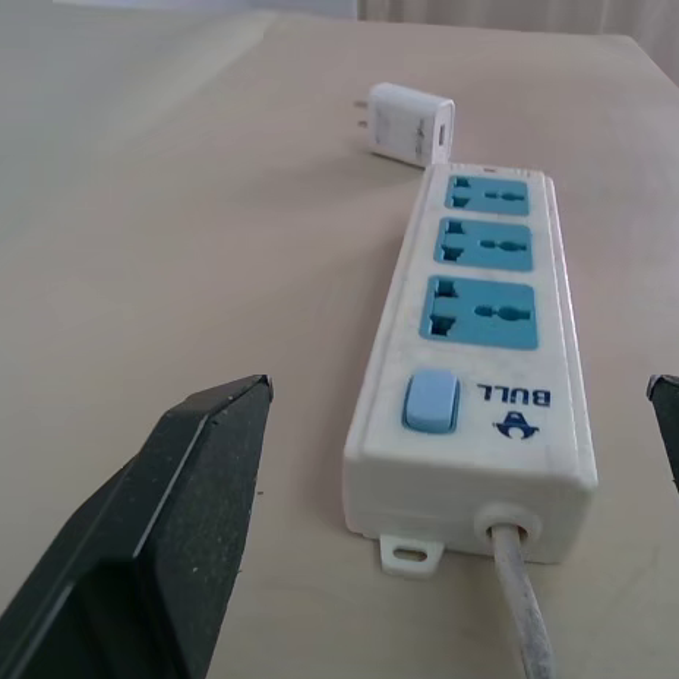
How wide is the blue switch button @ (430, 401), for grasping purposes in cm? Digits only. 1.2
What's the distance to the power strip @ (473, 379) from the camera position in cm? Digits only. 14.5
